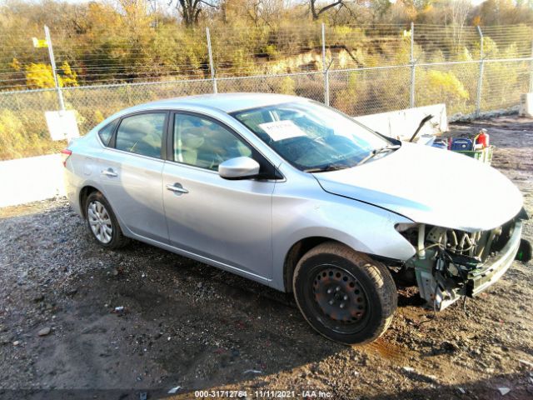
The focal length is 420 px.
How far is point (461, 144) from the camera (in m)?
6.051
